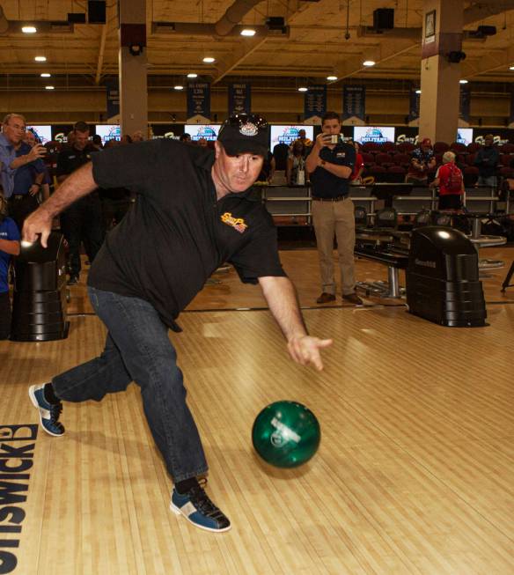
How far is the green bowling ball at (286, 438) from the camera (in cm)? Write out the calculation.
Edges: (251, 434), (321, 434)
Physical span ≈ 24.5 cm
Span in pixels = 321 − 251 = 70 px
Focal length ≈ 770 px
Depth = focal length × physical span / span in pixels = 770 × 24.5 / 70 = 269.5 cm
